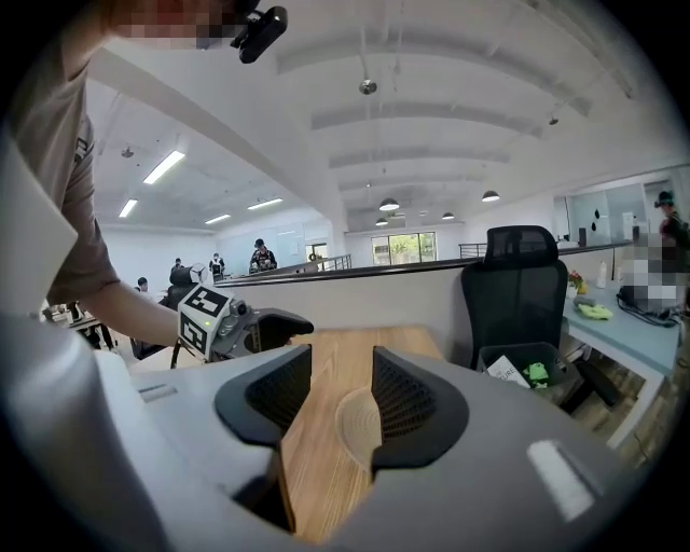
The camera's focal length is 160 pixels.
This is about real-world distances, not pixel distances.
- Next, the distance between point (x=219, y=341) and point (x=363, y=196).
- 6.98 m
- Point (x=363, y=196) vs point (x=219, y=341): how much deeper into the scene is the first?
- 6.15 m
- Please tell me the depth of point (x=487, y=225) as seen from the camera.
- 5.02 m
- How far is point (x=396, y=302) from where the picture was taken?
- 0.71 m
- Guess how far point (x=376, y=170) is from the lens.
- 4.58 m
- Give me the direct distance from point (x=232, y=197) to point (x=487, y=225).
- 9.92 m
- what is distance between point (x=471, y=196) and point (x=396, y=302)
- 7.56 m
